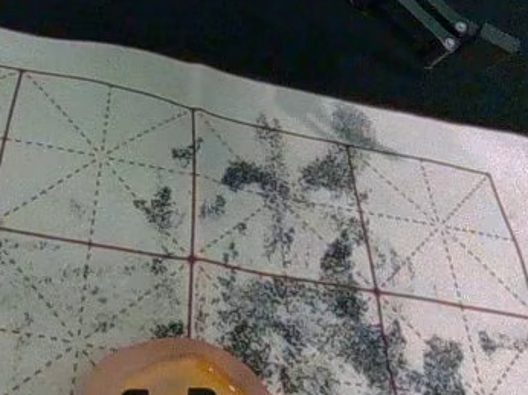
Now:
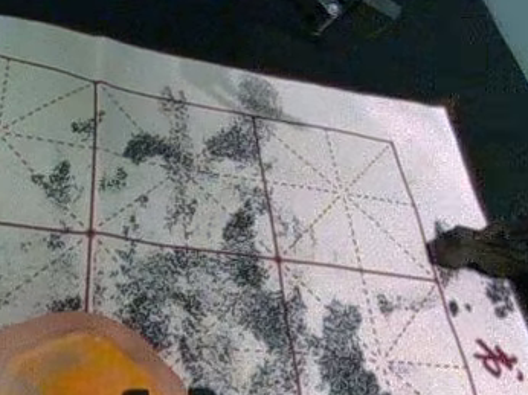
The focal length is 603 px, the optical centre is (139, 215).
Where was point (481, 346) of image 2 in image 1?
out of view
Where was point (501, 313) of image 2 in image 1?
out of view
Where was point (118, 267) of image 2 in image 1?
[219, 294]
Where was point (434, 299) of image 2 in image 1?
out of view
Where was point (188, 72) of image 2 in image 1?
[282, 100]
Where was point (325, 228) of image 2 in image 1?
[423, 260]
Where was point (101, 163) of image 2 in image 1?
[201, 190]
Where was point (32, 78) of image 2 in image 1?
[133, 104]
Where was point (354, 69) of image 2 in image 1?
[449, 99]
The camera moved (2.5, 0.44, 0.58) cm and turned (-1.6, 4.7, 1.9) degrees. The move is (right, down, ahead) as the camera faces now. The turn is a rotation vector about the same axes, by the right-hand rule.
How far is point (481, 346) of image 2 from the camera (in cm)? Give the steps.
Same point in image 1: out of view, so can't triangulate
Estimated depth ≈ 31.5 cm
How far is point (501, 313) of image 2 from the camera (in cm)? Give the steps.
Same point in image 1: out of view, so can't triangulate
Estimated depth ≈ 33.2 cm
